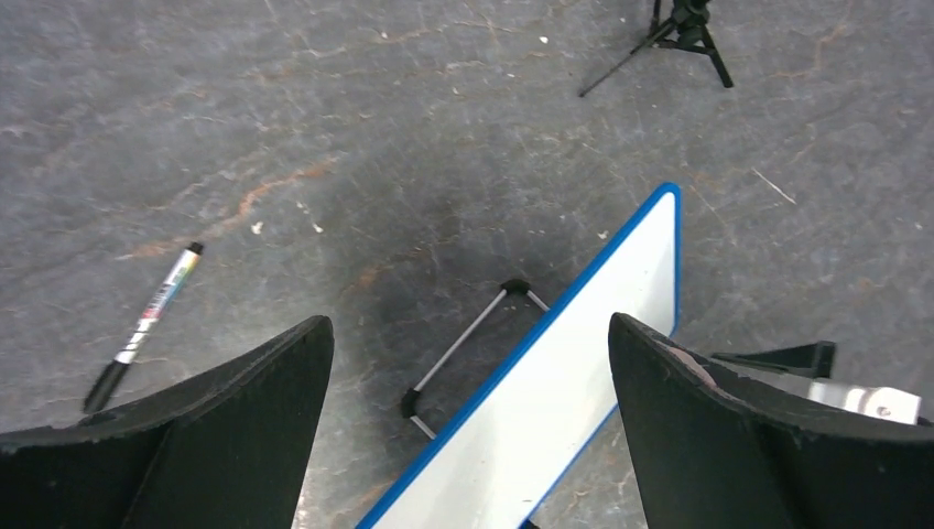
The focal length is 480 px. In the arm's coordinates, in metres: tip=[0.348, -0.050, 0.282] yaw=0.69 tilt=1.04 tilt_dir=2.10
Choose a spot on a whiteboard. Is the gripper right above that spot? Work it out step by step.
Whiteboard: pixel (574, 409)
Spot straight below the gripper: (389, 329)
Offset right in the picture ≈ 0.129 m
Offset up in the picture ≈ -0.059 m
Picture right, in the arm's axes = (cos(yaw), sin(yaw)) = (cos(0.69), sin(0.69)) = (0.771, 0.637)
Picture up, in the arm's axes = (-sin(yaw), cos(yaw)) = (-0.637, 0.771)
Move = offset right × picture right + offset up × picture up = 0.129 × (0.771, 0.637) + (-0.059) × (-0.637, 0.771) = (0.137, 0.037) m
Goal = tip + move = (0.348, -0.050) + (0.137, 0.037) = (0.485, -0.013) m
Length of the move = √(0.137² + 0.037²) = 0.142 m
Lined up (within 0.02 m)? 0.142 ≥ 0.02, so no
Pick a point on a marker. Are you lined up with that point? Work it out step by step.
Marker: pixel (149, 324)
Spot straight below the gripper: (389, 329)
Offset right in the picture ≈ -0.180 m
Offset up in the picture ≈ 0.005 m
Picture right, in the arm's axes = (cos(yaw), sin(yaw)) = (cos(0.69), sin(0.69)) = (0.771, 0.637)
Picture up, in the arm's axes = (-sin(yaw), cos(yaw)) = (-0.637, 0.771)
Move = offset right × picture right + offset up × picture up = -0.180 × (0.771, 0.637) + 0.005 × (-0.637, 0.771) = (-0.142, -0.111) m
Goal = tip + move = (0.348, -0.050) + (-0.142, -0.111) = (0.206, -0.161) m
Length of the move = √((-0.142)² + (-0.111)²) = 0.180 m
Lined up (within 0.02 m)? 0.180 ≥ 0.02, so no
